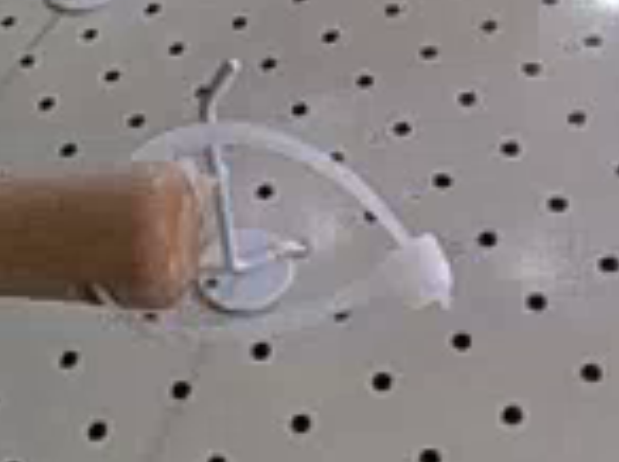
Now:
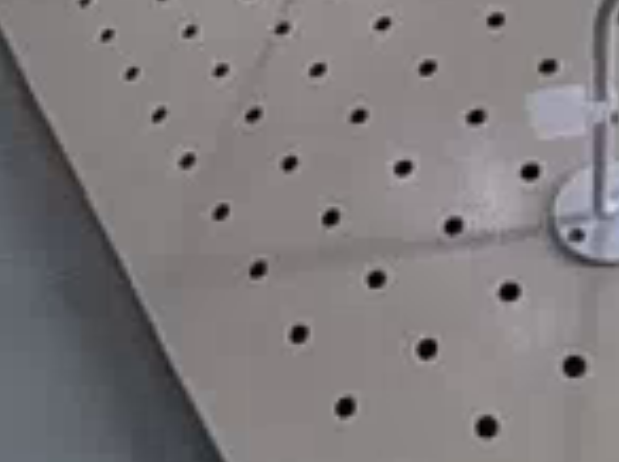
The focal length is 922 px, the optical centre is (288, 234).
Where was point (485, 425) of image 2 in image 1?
[96, 429]
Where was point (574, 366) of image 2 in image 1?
[181, 390]
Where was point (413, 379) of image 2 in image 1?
[50, 383]
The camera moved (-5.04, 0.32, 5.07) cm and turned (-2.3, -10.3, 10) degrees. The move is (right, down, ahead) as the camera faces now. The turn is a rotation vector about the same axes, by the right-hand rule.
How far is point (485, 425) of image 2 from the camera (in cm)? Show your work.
Match in image 1: (96, 429)
Lens distortion: small
Corrected for the turn = (96, 429) rotated by (2.3, 10.3, -10) degrees = (297, 403)
Parallax in x = 297 − 485 = -188 px
Pixels from centre = 297 − 288 = 9 px
Depth = (focal length × move right − pixels from centre × move ahead) / parallax = (922 × (-5.04) − 9 × 5.07) / (-188) = (-4646.88 − 45.63) / (-188) = -4692.51 / (-188) = 25.0 cm
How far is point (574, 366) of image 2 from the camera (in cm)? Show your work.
Match in image 1: (181, 390)
Lens distortion: small
Corrected for the turn = (181, 390) rotated by (2.3, 10.3, -10) degrees = (372, 354)
Parallax in x = 372 − 574 = -202 px
Pixels from centre = 372 − 288 = 84 px
Depth = (focal length × move right − pixels from centre × move ahead) / parallax = (922 × (-5.04) − 84 × 5.07) / (-202) = (-4646.88 − 425.88) / (-202) = -5072.76 / (-202) = 25.1 cm
